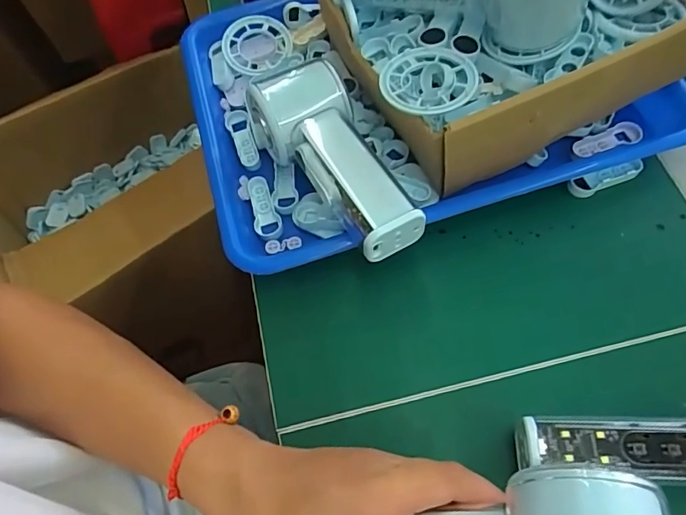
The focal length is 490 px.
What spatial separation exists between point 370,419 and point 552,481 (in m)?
0.127

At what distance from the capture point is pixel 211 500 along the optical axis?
227 mm

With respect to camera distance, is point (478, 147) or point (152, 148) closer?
point (478, 147)

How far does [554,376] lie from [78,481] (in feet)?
0.923

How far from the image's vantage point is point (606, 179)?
1.067 ft

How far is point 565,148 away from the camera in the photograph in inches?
13.45

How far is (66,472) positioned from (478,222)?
0.293 metres

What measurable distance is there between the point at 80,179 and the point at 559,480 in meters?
0.855

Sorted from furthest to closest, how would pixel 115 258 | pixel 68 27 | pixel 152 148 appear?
pixel 68 27 → pixel 152 148 → pixel 115 258

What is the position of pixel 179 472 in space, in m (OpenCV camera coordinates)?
(-0.080, 0.105, 0.238)

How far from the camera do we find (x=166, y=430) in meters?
0.262

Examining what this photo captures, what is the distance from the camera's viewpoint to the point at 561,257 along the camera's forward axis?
0.319m

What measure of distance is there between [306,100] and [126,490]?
0.894ft

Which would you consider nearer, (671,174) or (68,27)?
(671,174)

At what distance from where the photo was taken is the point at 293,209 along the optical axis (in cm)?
34.4

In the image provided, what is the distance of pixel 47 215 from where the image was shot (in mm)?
792

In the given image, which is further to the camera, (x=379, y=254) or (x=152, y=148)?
(x=152, y=148)

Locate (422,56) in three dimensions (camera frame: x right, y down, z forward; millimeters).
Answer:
(50, -124, 300)

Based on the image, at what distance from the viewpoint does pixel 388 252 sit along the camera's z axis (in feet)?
0.956

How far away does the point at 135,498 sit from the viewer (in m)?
0.302

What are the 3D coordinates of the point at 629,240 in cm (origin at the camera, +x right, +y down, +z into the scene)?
(18.8, -1.1, 31.8)

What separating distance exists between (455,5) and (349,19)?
0.070m

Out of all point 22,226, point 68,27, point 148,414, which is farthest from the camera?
point 68,27
